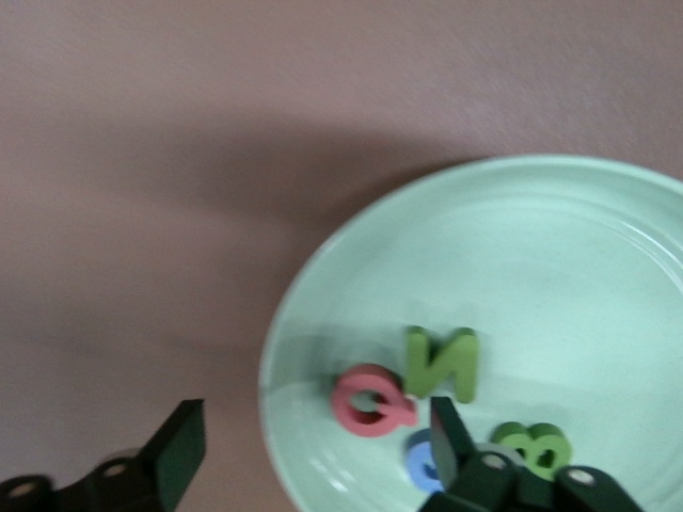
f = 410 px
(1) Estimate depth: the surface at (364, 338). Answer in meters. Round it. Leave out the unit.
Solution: 0.18
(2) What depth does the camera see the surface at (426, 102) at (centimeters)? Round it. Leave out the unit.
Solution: 15
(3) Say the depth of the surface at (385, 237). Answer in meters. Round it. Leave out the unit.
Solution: 0.16
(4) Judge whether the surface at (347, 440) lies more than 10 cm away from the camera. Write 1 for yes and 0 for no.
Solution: 1
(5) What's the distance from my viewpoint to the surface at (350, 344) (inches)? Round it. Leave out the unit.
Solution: 7
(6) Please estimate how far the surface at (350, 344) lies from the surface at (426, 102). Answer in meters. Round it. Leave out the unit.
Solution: 0.10
